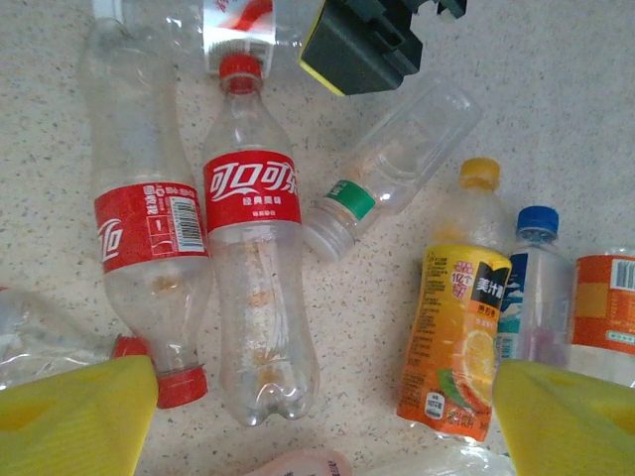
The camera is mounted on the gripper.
If you widened the canvas to add room next to the red-label cola bottle at pixel (270, 369) on the side away from the orange juice bottle at pixel (448, 372), which edge would you extend, right or left?
Options: right | left
Answer:
left
Hit the blue-capped bottle at pixel (534, 309) sideways toward the farthest side edge of the frame. Which way is that, left or right?
Options: left | right
Answer:
left
To spot the blue-capped bottle at pixel (534, 309) near the beginning of an edge-to-edge sweep of the photo, should the sweep begin at the right or left edge?
Options: right | left
Answer:
right
To find the orange juice bottle at pixel (448, 372) in a copy of this photo flipped top-to-bottom, should you look on the right or left?
Options: left | right
Answer:
right
